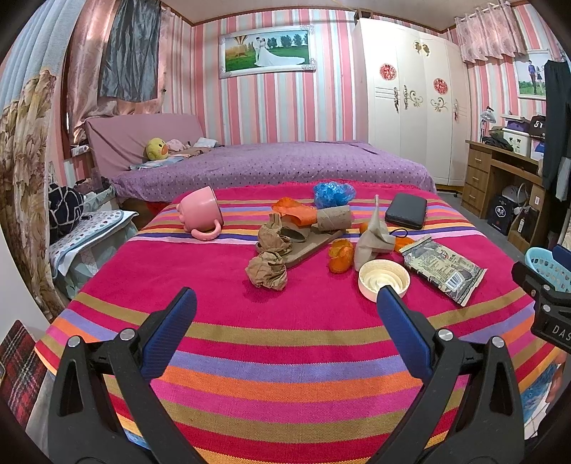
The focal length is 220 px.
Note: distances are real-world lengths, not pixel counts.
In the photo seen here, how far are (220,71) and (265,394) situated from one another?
3.46 meters

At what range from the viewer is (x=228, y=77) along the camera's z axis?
2.54m

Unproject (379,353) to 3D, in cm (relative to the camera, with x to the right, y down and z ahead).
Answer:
(8.4, 11.2, 16.1)

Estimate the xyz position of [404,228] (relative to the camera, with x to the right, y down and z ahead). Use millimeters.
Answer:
(222, 3, 371)

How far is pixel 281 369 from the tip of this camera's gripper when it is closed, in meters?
0.09

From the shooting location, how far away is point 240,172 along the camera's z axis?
1124 millimetres

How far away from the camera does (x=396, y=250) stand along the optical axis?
300 mm

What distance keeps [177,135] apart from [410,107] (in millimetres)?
2774

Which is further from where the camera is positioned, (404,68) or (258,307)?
(404,68)

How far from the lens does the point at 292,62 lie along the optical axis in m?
2.39

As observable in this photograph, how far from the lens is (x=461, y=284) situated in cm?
20.9

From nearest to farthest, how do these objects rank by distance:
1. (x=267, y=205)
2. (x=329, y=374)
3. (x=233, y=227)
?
1. (x=329, y=374)
2. (x=233, y=227)
3. (x=267, y=205)

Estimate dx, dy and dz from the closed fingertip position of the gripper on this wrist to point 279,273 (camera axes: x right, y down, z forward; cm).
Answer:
(-0.7, 1.8, 11.5)

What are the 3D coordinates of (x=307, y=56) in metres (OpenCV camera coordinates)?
(0.302, -2.321, 2.336)

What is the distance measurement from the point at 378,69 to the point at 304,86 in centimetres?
106.2

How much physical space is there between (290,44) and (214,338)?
10.986 feet

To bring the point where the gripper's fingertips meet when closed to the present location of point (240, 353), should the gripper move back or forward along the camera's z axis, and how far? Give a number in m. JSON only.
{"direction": "forward", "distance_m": 0.041}

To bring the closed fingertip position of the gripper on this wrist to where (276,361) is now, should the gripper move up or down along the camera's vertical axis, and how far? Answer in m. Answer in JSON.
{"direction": "down", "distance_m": 0.080}

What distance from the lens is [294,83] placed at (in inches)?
100.31

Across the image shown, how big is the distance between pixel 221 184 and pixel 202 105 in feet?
7.83

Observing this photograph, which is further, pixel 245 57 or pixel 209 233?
pixel 245 57

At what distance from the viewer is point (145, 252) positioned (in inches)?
12.61

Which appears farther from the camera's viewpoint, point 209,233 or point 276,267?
point 209,233

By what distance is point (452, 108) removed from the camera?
1901 millimetres

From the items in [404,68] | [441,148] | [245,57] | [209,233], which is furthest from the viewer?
[245,57]

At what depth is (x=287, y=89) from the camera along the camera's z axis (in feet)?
8.51

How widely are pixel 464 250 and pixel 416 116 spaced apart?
2.55 metres
